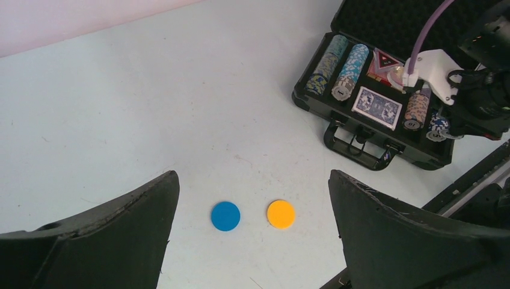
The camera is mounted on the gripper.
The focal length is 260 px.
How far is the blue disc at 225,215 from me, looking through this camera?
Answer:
Approximately 44.8 cm.
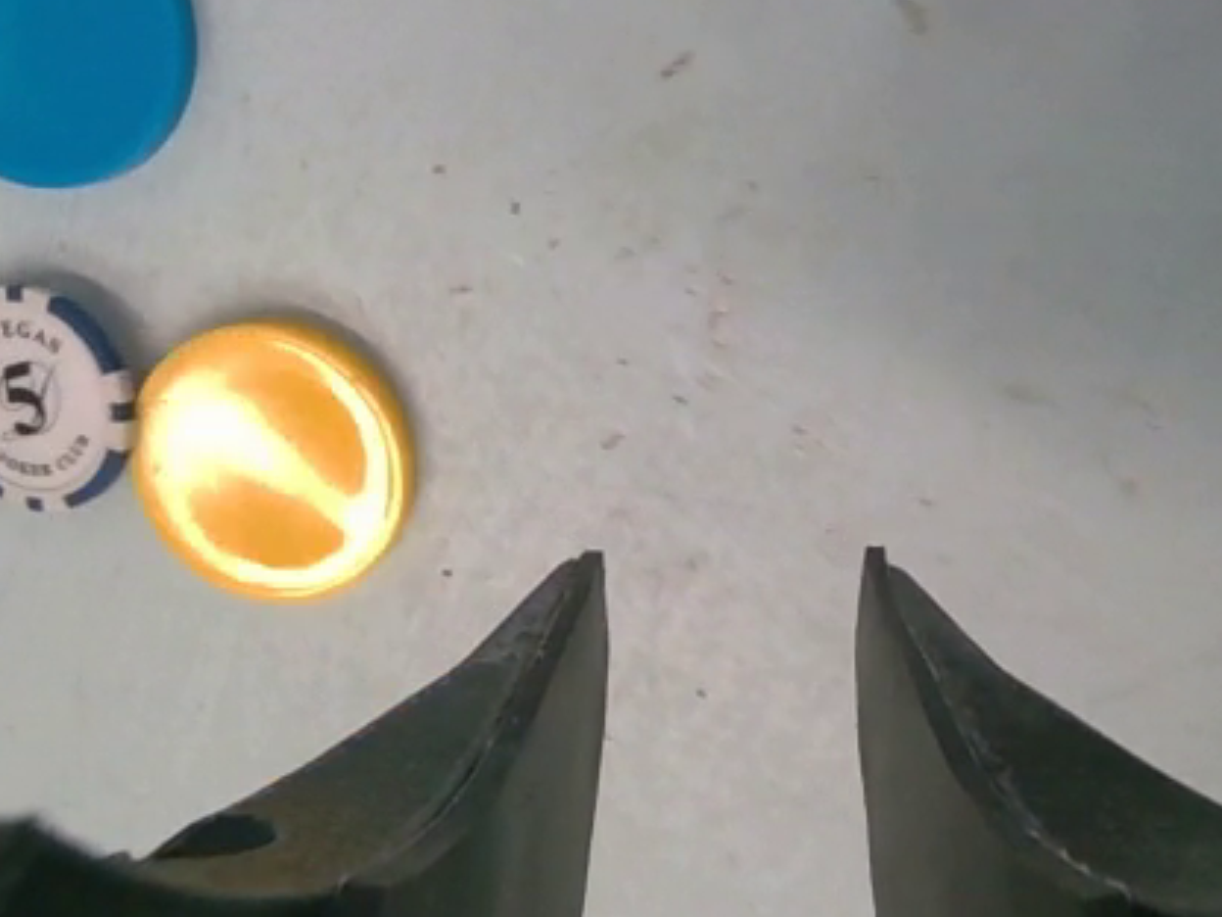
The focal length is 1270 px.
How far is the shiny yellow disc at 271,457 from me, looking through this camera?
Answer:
Approximately 21.8 cm.
